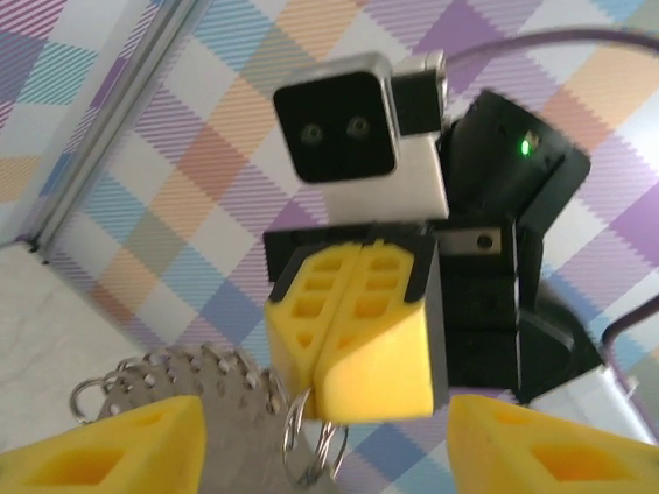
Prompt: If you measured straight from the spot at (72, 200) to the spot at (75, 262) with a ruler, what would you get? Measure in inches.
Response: 4.8 in

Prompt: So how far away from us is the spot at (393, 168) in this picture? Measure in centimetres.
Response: 17.3 cm

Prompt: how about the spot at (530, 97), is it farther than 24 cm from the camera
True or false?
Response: true

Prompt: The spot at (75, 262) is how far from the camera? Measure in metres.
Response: 0.806 m

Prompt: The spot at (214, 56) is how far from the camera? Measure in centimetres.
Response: 66.6 cm

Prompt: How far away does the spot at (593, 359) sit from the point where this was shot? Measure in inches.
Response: 10.2 in

